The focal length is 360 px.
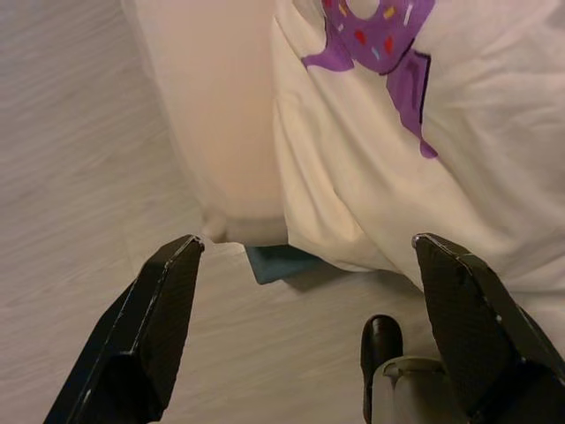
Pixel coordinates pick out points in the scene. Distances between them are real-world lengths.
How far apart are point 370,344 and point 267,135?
0.457 metres

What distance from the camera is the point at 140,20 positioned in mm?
386

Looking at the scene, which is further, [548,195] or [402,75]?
[402,75]

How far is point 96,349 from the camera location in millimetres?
66

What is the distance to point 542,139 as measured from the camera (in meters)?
0.137

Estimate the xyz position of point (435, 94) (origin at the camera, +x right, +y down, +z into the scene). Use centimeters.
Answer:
(6.5, -5.3, 15.9)

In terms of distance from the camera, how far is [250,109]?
0.345 m

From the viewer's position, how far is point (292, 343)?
70.6 cm

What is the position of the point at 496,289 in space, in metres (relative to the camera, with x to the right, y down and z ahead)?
(0.045, 0.017, 0.079)

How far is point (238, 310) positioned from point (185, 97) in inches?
19.28

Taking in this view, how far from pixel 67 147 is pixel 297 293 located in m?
0.685

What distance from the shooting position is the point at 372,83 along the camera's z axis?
0.682 ft

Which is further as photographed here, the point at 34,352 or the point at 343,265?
the point at 34,352

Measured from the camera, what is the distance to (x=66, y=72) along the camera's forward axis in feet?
2.969

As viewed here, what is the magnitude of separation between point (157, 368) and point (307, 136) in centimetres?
22.1

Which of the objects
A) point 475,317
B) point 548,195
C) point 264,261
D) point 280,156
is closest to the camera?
point 475,317

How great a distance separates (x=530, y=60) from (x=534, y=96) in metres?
0.013

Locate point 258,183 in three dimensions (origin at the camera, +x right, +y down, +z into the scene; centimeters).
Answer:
(-3.2, -2.8, 34.6)

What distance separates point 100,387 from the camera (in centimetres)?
6.2

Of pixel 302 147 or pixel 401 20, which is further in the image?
pixel 302 147

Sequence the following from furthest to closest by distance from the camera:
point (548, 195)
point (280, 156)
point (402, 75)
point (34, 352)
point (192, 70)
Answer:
point (34, 352) → point (192, 70) → point (280, 156) → point (402, 75) → point (548, 195)

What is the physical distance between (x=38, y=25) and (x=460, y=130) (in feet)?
3.845

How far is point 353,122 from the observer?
22.0 centimetres
